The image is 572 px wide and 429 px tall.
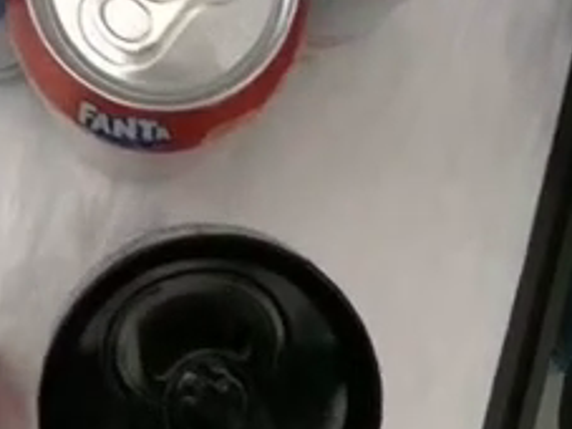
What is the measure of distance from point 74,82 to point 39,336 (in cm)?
14.0

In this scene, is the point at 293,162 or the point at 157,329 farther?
the point at 293,162

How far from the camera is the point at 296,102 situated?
11.39 inches

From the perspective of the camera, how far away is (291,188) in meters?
0.29

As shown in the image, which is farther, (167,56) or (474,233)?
(474,233)

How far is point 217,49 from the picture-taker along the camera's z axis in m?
0.16

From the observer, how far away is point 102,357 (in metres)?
0.12

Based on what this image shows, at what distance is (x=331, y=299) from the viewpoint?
0.12 metres

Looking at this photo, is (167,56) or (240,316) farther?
(167,56)

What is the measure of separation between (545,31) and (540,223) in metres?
0.07

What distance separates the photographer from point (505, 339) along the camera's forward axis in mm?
304

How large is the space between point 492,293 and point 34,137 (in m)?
0.17

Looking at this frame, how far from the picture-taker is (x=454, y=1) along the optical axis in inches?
11.90

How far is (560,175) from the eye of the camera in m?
0.31

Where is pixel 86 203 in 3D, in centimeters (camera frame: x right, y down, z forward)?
(-6.8, -0.4, 27.3)

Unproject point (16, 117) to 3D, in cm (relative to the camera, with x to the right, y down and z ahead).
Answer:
(-9.1, -3.3, 26.9)

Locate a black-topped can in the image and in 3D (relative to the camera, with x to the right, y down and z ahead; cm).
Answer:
(212, 392), at (-1.1, 2.7, 12.0)
